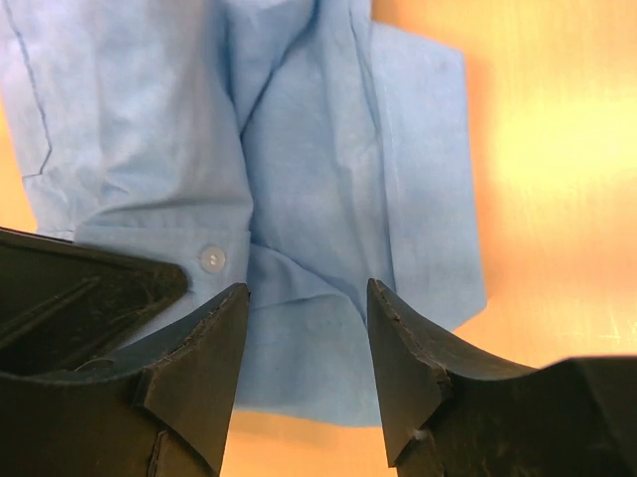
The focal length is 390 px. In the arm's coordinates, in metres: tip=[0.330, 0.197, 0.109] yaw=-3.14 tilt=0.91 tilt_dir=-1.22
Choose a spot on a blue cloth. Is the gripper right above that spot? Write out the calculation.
Blue cloth: at (286, 134)
Spot straight below the gripper: (353, 274)
Error right in the image ≈ -0.032 m
Error up in the image ≈ 0.072 m
Image right, in the arm's axes = (cos(yaw), sin(yaw)) = (cos(-3.14), sin(-3.14)) = (-1.000, -0.002)
Image up, in the arm's axes = (-sin(yaw), cos(yaw)) = (0.002, -1.000)
Move = error right × image right + error up × image up = -0.032 × (-1.000, -0.002) + 0.072 × (0.002, -1.000) = (0.032, -0.072) m
Goal = tip + move = (0.330, 0.197) + (0.032, -0.072) = (0.362, 0.125) m
Length of the move = √(0.032² + (-0.072)²) = 0.079 m
Lined up (within 0.02 m)? 0.079 ≥ 0.02, so no
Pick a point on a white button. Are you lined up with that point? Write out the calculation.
White button: at (213, 257)
Spot straight below the gripper: (353, 274)
Error right in the image ≈ -0.041 m
Error up in the image ≈ 0.012 m
Image right, in the arm's axes = (cos(yaw), sin(yaw)) = (cos(-3.14), sin(-3.14)) = (-1.000, -0.002)
Image up, in the arm's axes = (-sin(yaw), cos(yaw)) = (0.002, -1.000)
Move = error right × image right + error up × image up = -0.041 × (-1.000, -0.002) + 0.012 × (0.002, -1.000) = (0.041, -0.012) m
Goal = tip + move = (0.330, 0.197) + (0.041, -0.012) = (0.371, 0.185) m
Length of the move = √(0.041² + (-0.012)²) = 0.043 m
Lined up (within 0.02 m)? 0.043 ≥ 0.02, so no
